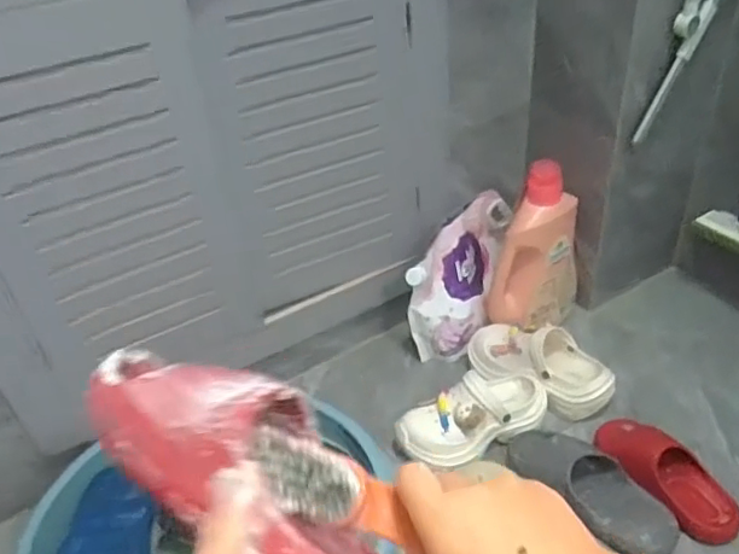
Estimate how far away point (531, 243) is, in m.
1.20
